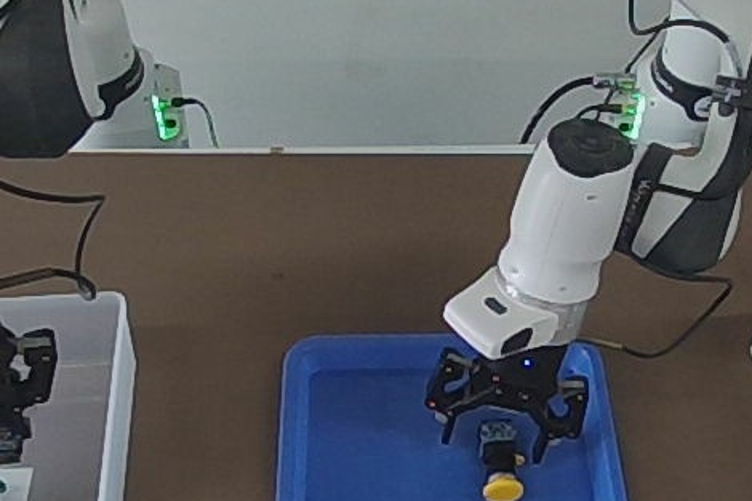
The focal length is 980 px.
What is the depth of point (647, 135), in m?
1.385
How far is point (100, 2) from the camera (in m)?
1.209
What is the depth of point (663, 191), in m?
0.819
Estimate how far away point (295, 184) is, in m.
1.211
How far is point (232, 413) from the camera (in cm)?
101.8
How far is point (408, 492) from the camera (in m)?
0.966
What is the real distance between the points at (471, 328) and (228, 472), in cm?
31.7
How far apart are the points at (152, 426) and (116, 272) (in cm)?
21.8
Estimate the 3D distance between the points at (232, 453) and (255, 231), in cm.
30.3
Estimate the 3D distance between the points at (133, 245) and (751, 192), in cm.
74.9
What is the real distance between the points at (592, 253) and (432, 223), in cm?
41.8
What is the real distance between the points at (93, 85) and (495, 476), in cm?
51.8
